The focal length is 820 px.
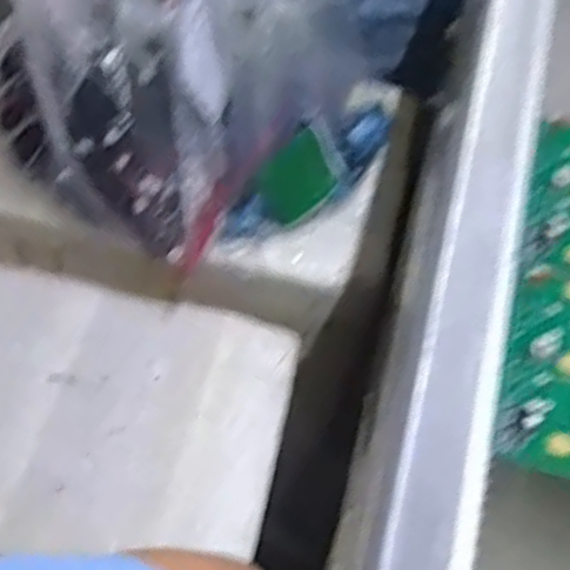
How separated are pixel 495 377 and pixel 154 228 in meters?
0.38

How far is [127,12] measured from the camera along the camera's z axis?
0.77 metres

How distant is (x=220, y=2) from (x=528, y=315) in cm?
42.4

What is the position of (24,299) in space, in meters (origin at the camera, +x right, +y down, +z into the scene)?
(-0.239, 0.011, 0.734)

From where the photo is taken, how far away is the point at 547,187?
57.7 centimetres

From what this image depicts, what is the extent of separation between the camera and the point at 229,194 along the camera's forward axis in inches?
31.50

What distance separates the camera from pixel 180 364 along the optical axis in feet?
2.37

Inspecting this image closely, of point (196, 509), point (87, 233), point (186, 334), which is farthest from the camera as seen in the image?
point (87, 233)

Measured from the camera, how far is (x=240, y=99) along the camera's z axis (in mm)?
791

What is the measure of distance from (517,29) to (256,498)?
0.39 metres

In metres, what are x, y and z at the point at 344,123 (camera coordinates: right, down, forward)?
(0.050, -0.149, 0.853)

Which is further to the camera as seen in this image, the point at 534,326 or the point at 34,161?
the point at 34,161

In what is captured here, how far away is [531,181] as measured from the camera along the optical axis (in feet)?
1.88

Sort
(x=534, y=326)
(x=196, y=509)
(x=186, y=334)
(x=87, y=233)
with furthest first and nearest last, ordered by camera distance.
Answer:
(x=87, y=233) → (x=186, y=334) → (x=196, y=509) → (x=534, y=326)

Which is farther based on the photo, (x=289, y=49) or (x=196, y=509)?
(x=289, y=49)

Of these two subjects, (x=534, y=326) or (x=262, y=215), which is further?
(x=262, y=215)

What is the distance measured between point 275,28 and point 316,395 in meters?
0.33

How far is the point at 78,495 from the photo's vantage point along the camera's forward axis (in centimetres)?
62.6

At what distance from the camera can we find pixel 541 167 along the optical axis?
58.7 cm

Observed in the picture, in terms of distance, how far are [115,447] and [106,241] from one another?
0.787 ft

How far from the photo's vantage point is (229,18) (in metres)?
0.77

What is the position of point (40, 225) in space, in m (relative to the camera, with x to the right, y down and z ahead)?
(-0.252, -0.063, 0.837)

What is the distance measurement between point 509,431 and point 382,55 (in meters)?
0.70
